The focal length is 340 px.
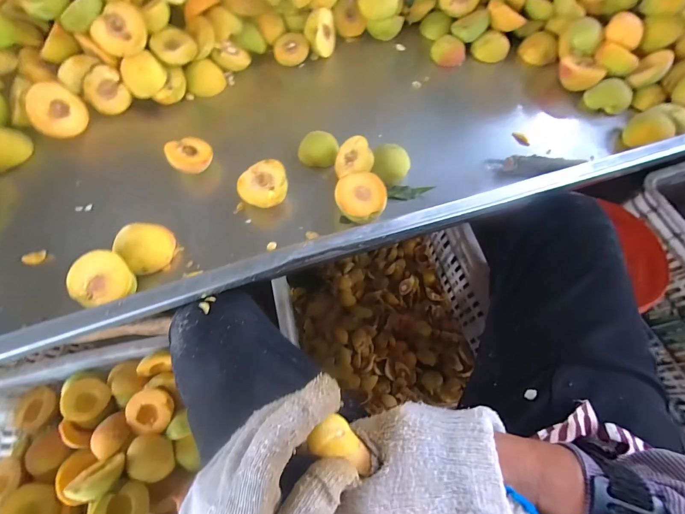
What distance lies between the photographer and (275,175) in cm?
42.6

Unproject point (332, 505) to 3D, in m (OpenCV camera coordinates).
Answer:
(-0.006, 0.140, 0.189)

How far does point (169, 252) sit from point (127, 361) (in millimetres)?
207

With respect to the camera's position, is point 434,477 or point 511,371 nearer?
point 434,477

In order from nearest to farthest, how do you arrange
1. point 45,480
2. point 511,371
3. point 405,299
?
point 511,371 < point 45,480 < point 405,299

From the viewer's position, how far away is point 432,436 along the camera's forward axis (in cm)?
20.3

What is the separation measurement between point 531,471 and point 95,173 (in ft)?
2.083

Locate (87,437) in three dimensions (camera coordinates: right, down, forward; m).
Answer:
(-0.361, 0.256, 0.476)

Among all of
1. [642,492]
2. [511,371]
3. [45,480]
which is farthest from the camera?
[45,480]

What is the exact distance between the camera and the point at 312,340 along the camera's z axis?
0.608 metres

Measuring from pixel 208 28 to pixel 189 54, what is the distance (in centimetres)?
5.9

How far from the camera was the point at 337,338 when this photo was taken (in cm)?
61.8

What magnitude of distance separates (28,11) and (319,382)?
1.955ft

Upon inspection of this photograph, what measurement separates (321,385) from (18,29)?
2.023 feet

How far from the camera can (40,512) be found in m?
0.442

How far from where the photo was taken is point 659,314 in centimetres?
69.9

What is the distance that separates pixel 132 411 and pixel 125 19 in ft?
1.744

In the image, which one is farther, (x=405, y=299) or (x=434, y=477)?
(x=405, y=299)

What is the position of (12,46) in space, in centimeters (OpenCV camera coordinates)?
(-44.6, -28.4, 45.4)

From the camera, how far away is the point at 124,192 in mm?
539

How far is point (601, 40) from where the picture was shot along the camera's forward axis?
542 millimetres

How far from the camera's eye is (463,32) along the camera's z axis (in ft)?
1.871

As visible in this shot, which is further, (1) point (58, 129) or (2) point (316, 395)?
(1) point (58, 129)
